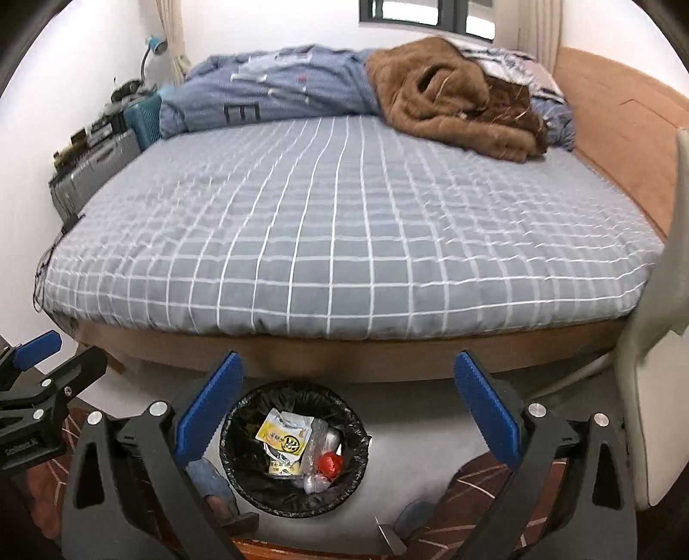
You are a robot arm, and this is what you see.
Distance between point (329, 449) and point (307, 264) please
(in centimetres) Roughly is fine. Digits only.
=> 47
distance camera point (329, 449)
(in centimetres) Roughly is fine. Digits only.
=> 54
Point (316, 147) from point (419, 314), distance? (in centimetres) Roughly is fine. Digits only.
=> 54
